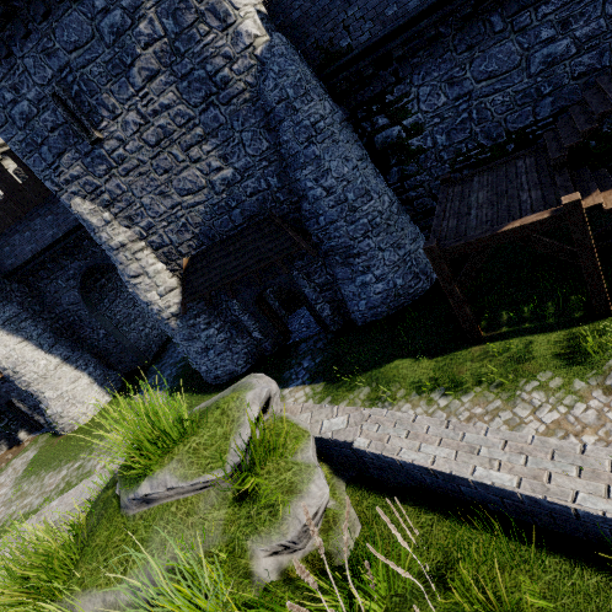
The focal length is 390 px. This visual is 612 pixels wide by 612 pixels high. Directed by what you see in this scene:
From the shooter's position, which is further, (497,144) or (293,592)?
(497,144)

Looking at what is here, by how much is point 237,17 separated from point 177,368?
16856 mm

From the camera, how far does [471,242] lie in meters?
8.51

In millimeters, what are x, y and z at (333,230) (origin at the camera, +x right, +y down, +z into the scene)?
(957, -2492, 12700)

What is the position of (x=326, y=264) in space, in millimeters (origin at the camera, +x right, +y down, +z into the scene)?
(808, -1539, 14350)

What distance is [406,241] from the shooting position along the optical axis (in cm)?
1286

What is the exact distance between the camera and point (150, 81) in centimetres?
1180

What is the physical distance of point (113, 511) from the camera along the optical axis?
461cm

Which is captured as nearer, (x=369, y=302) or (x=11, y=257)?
(x=369, y=302)

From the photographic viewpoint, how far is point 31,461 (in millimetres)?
23521

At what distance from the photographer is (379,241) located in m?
12.5

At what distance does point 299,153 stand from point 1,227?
16.5m

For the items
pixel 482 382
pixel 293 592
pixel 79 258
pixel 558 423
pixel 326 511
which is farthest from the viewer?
pixel 79 258

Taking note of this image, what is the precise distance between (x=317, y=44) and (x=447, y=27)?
3.75 m

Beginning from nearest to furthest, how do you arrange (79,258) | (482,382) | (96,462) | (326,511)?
(326,511) < (482,382) < (96,462) < (79,258)

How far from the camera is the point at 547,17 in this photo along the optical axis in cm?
940

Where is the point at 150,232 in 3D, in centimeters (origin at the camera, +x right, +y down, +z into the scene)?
(-573, -278, 1516)

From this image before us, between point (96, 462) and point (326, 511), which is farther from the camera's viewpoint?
point (96, 462)

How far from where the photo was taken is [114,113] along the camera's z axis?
12.6 metres

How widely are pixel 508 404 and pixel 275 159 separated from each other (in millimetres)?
9582

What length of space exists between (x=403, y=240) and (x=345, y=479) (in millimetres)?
9658

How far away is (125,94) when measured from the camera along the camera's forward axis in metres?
12.2

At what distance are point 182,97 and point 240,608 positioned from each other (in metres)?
12.6
